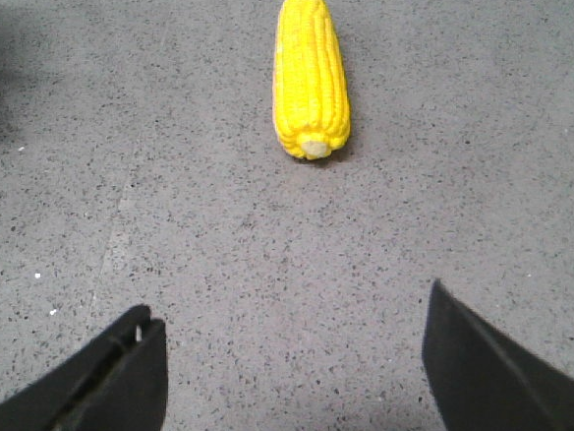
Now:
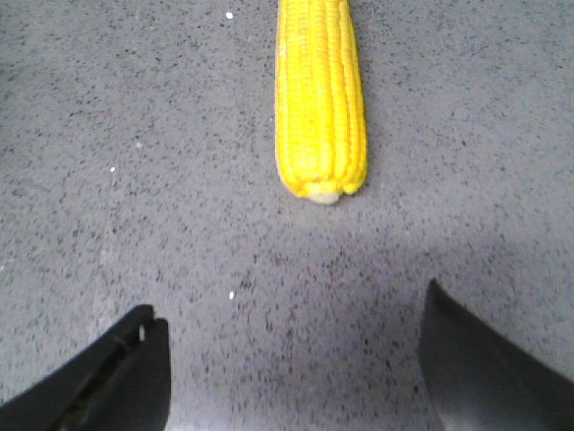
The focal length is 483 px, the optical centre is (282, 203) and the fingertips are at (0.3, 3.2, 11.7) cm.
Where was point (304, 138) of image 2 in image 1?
[296, 96]
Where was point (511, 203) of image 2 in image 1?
[477, 165]
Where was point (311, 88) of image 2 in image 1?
[302, 64]
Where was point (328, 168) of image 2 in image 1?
[317, 116]
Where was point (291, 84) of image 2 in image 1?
[286, 65]
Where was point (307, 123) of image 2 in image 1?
[299, 86]
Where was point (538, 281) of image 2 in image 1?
[505, 222]
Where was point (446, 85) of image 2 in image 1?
[416, 86]
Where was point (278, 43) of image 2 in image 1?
[276, 46]
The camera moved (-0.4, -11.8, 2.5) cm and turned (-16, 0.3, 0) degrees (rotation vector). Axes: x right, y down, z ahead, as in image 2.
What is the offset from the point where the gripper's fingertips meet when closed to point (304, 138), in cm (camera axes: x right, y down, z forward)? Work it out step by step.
Match in image 1: (296, 96)
Lens distortion: small
With the camera's turn undone = (296, 96) rotated by (16, -0.3, 0) degrees = (295, -59)
Disparity in y = -59 - 138 = -197 px
Pixels from centre = -59 - 203 = -262 px
Depth = (focal length · move down - pixels from centre · move ahead) / disparity = (483 · (-11.8) - (-262) · 2.5) / (-197) = (-5699.4 - (-655)) / (-197) = -5044.4 / (-197) = 25.6 cm
Right of the camera = (x - centre x) · depth / focal length = (304 - 282) · 25.6 / 483 = 1.2 cm
Down from the camera = (y - centre y) · depth / focal length = (138 - 203) · 25.6 / 483 = -3.4 cm
From the fingertips = (right, down, depth) - fingertips = (1.2, -3.4, 25.6) - (0.3, 3.2, 11.7) = (0.9, -6.6, 13.9) cm
Between the fingers? no
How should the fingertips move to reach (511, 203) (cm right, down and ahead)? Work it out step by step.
Match in image 1: (477, 165)
Lens distortion: small
With the camera's turn undone = (477, 165) rotated by (16, -0.3, 0) degrees = (486, 23)
Disparity in y = 23 - 203 = -180 px
Pixels from centre = 23 - 203 = -180 px
Depth = (focal length · move down - pixels from centre · move ahead) / disparity = (483 · (-11.8) - (-180) · 2.5) / (-180) = (-5699.4 - (-450)) / (-180) = -5249.4 / (-180) = 29.2 cm
Right of the camera = (x - centre x) · depth / focal length = (511 - 282) · 29.2 / 483 = 13.8 cm
Down from the camera = (y - centre y) · depth / focal length = (203 - 203) · 29.2 / 483 = 0.0 cm
From the fingertips = (right, down, depth) - fingertips = (13.8, 0.0, 29.2) - (0.3, 3.2, 11.7) = (13.5, -3.2, 17.5) cm
Between the fingers? no
